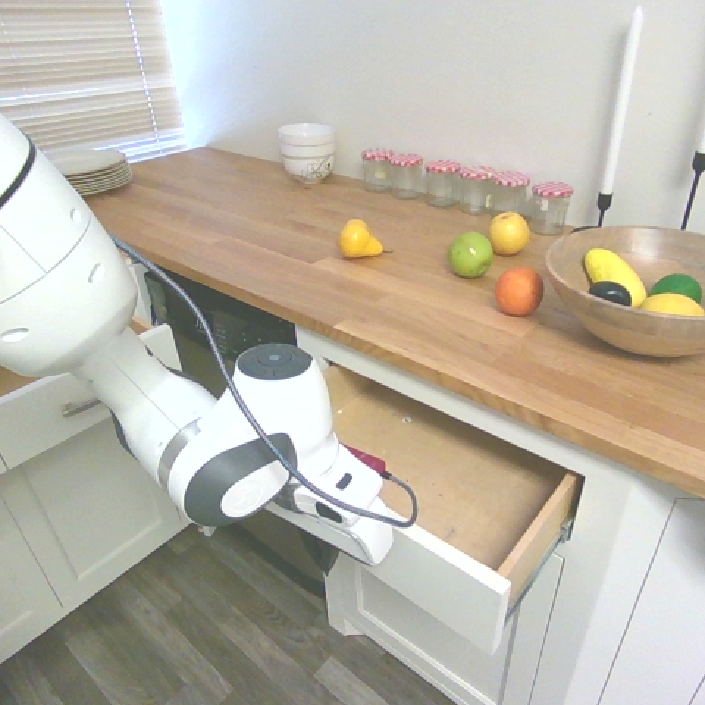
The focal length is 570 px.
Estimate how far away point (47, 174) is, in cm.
31.5
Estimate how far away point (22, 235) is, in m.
0.299
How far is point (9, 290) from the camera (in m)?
0.305
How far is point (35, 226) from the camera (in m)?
0.304
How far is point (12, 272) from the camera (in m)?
0.302
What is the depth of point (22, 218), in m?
0.298
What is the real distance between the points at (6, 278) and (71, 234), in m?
0.041
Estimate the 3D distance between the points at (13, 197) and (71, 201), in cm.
3.6
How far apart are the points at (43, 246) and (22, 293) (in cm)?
2.8
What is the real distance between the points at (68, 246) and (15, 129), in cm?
6.4
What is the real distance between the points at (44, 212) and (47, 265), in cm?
2.8
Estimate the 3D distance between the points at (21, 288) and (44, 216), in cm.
4.1
